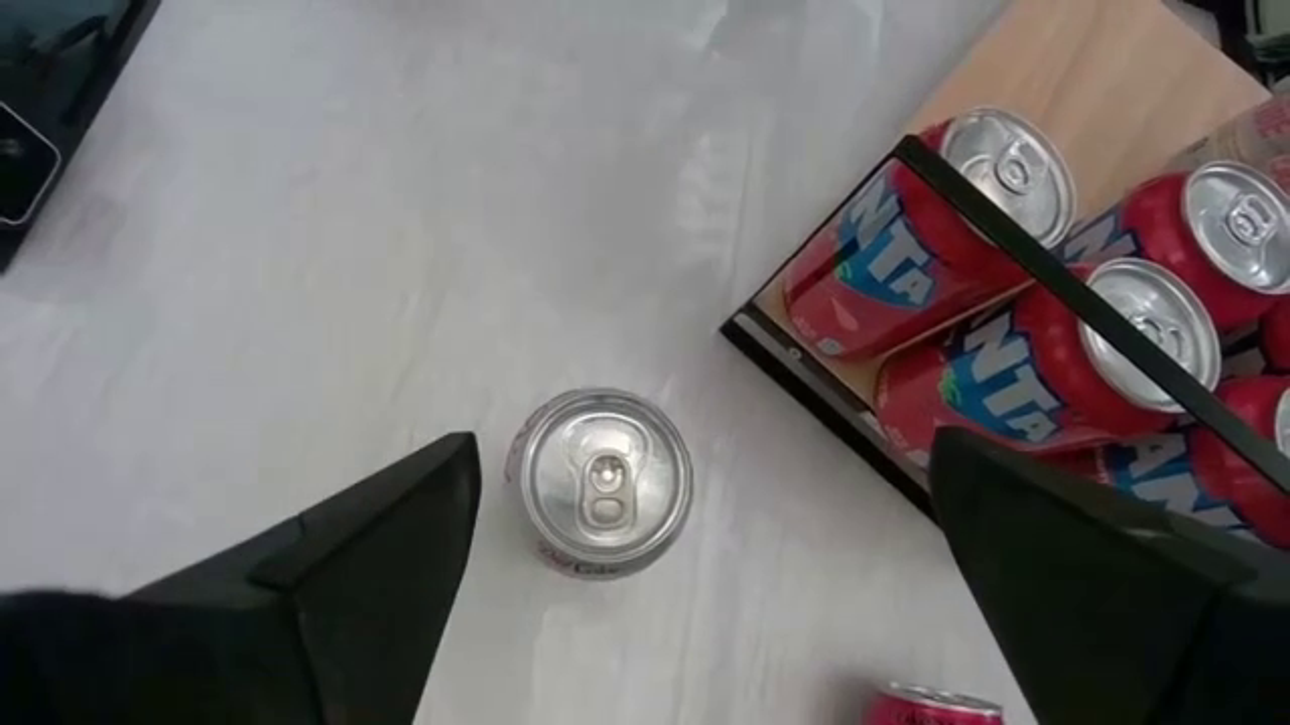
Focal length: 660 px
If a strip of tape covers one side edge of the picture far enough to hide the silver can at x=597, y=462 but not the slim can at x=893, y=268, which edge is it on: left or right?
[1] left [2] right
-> [1] left
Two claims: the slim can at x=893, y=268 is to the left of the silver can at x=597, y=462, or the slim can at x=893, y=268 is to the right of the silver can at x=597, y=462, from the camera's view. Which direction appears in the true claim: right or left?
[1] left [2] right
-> [2] right
